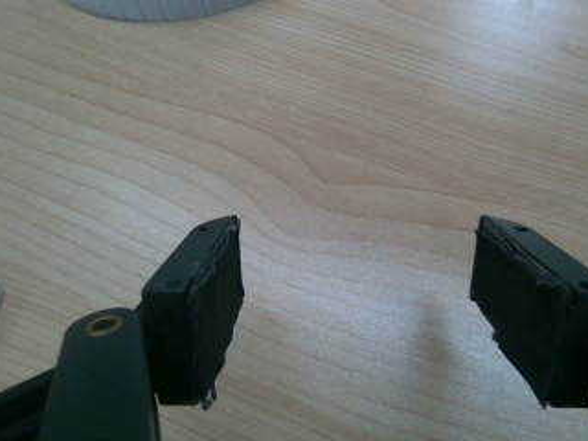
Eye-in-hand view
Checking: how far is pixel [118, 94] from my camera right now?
17.9 cm
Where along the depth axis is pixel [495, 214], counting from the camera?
13.8 cm
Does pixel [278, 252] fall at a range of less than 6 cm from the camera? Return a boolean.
false
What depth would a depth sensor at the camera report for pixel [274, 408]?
11.7 cm
